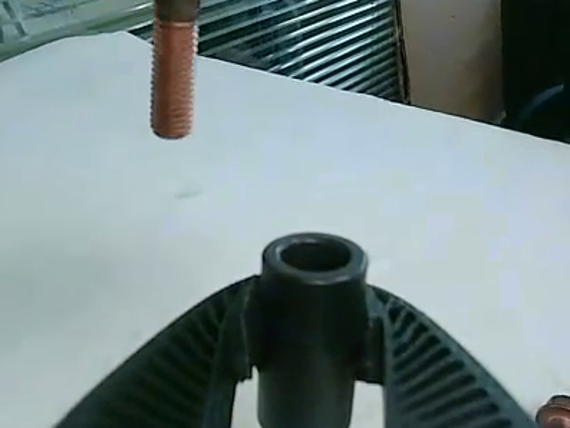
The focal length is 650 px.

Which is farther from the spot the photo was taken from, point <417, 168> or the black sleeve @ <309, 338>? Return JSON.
{"estimate": "point <417, 168>"}
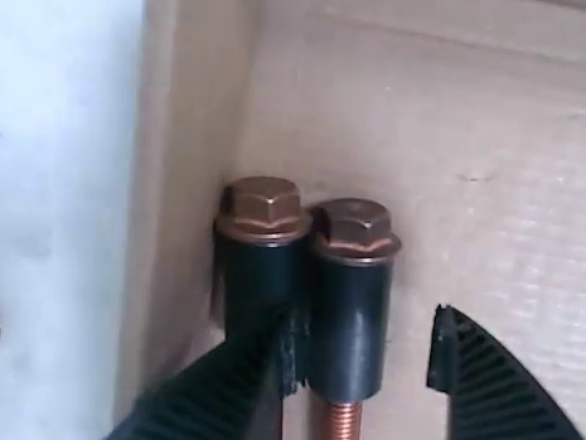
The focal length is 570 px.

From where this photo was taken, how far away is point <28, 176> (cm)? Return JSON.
{"estimate_cm": 14.3}
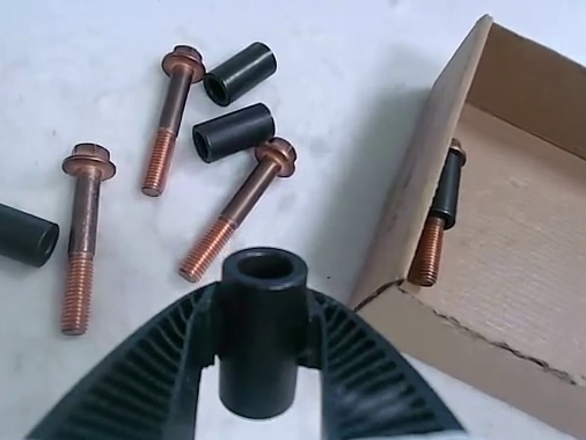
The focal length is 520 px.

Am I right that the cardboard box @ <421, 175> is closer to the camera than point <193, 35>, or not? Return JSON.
{"estimate": true}
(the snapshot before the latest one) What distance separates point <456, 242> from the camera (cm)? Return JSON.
{"estimate_cm": 13.3}
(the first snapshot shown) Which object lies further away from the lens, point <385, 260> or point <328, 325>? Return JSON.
{"estimate": "point <385, 260>"}
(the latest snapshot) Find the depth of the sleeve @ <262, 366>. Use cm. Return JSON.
{"estimate_cm": 12.3}
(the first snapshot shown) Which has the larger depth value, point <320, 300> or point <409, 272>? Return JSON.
{"estimate": "point <409, 272>"}
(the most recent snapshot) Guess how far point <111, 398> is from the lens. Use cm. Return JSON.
{"estimate_cm": 9.1}
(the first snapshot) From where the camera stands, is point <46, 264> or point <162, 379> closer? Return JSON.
{"estimate": "point <162, 379>"}
